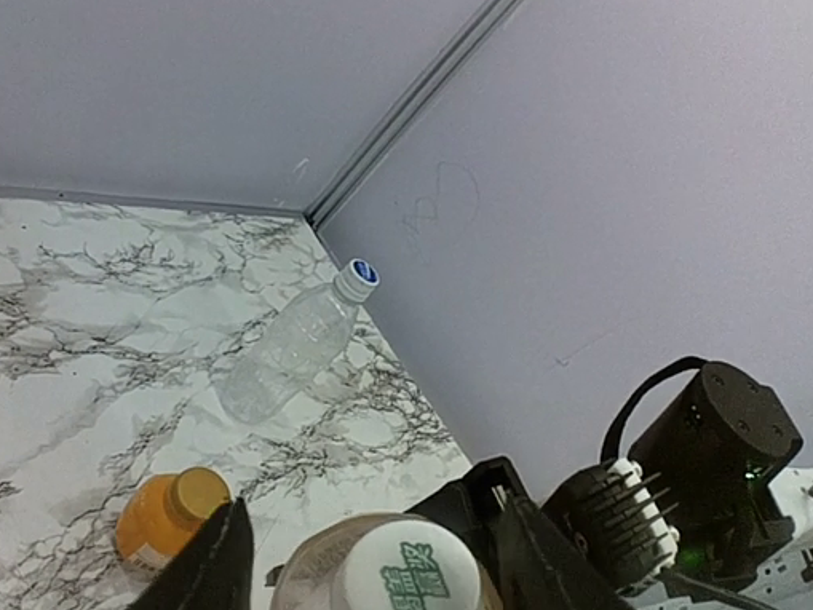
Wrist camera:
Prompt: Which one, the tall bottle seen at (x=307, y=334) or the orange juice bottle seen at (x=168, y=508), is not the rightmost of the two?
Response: the orange juice bottle

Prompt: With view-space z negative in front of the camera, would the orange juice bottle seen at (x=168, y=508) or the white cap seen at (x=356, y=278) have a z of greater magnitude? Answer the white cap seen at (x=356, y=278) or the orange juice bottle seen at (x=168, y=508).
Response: the white cap

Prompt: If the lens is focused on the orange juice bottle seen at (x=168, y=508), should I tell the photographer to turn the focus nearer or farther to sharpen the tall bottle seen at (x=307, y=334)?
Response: farther

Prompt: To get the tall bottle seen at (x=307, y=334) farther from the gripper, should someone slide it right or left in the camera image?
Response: left

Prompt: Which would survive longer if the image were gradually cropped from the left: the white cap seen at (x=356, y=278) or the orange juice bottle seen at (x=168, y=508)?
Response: the white cap

